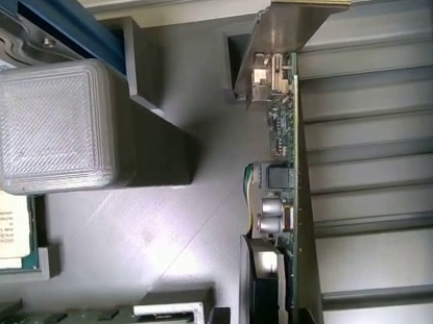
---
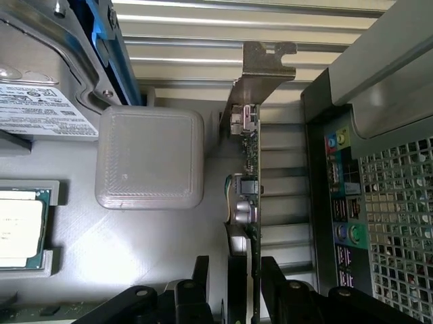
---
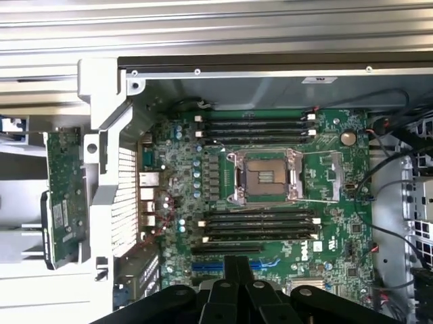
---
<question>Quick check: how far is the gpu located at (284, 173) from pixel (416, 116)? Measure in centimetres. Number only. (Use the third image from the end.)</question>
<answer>12.2</answer>
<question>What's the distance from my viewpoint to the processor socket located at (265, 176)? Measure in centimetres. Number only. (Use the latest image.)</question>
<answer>35.6</answer>
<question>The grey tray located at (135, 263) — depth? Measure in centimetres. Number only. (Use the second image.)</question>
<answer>19.5</answer>
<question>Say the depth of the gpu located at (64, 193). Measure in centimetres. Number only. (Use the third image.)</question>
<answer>31.0</answer>
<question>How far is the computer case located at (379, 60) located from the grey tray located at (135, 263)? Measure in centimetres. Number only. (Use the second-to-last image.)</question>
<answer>20.2</answer>
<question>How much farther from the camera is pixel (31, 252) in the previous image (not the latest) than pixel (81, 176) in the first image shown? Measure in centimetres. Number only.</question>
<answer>8.4</answer>
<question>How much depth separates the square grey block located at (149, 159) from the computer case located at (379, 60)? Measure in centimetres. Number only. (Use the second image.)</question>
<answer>7.1</answer>
